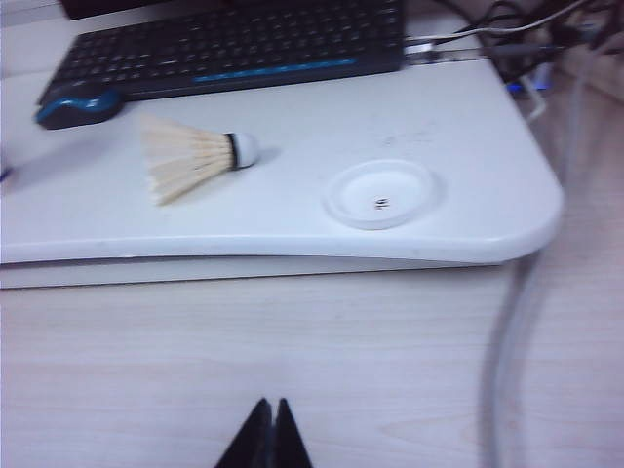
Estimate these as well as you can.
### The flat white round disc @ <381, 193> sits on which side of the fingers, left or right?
right

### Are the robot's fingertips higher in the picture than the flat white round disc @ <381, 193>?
no

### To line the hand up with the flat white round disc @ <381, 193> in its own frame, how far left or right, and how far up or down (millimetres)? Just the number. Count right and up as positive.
47, -48

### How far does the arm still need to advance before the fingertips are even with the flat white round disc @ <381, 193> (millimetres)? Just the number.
199

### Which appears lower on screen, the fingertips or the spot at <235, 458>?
the spot at <235, 458>

